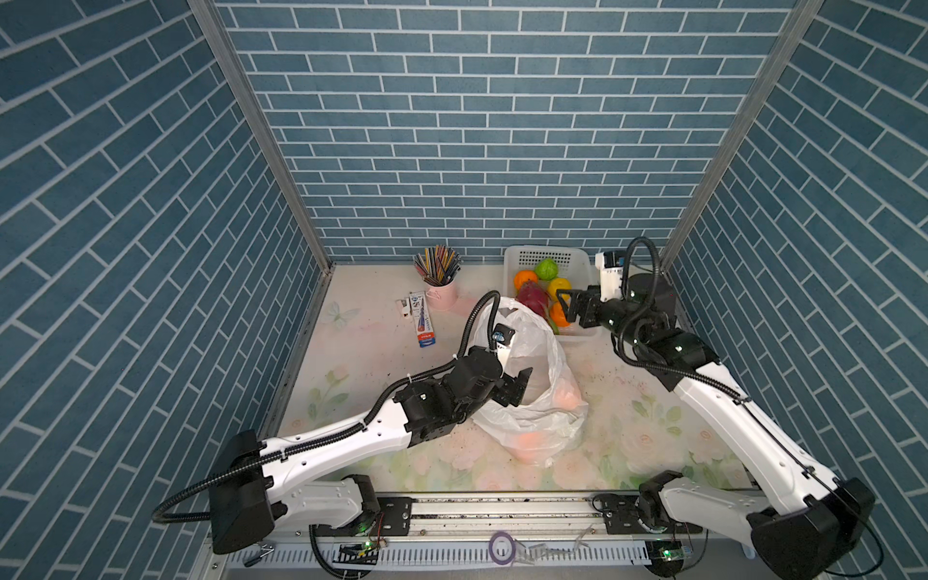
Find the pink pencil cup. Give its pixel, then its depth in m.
(442, 297), 1.050 m
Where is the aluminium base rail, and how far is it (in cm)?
(544, 539), 72.6 cm
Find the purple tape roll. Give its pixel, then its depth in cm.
(498, 534), 73.6 cm
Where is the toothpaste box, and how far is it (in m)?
(421, 315), 1.079 m
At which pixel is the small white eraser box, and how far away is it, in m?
(404, 309), 1.084 m
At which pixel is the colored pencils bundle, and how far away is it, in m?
(437, 265), 1.055 m
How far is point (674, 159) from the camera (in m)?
0.986
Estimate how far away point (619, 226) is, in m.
1.159
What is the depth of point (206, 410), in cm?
72.6
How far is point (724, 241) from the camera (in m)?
0.973
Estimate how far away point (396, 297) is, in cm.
112.9
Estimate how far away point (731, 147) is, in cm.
93.3
